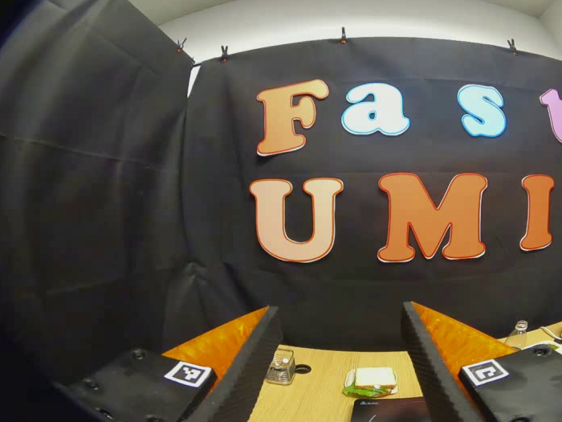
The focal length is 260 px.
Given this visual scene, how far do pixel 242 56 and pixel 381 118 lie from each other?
73.7cm

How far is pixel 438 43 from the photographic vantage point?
2.250 ft

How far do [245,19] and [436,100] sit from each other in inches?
52.86

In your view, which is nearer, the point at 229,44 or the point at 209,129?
the point at 209,129

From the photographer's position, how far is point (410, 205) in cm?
72.3

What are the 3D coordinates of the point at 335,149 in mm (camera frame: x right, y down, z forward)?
(178, -232, 822)

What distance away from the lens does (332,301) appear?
2.693 ft

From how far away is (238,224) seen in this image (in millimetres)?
944

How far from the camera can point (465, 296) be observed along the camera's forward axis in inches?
26.24

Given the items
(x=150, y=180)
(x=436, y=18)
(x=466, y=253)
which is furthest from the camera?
(x=436, y=18)

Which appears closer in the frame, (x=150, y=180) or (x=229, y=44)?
(x=150, y=180)

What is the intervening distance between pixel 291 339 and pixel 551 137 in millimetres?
1356

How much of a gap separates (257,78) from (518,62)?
1166 millimetres

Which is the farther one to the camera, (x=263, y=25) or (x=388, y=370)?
(x=263, y=25)

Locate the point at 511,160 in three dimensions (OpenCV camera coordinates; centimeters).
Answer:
(77.5, -18.6, 59.3)

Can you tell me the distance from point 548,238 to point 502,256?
0.236 metres

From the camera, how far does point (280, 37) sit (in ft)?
3.427

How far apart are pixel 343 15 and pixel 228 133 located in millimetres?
1062

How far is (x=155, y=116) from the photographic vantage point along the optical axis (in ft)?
2.584

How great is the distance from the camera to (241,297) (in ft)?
3.131

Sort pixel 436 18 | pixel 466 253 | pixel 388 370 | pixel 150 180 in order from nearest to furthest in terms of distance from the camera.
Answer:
pixel 388 370
pixel 466 253
pixel 150 180
pixel 436 18

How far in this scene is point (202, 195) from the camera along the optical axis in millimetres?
953

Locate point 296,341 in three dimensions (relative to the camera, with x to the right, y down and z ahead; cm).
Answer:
(3.3, 57.0, 87.6)
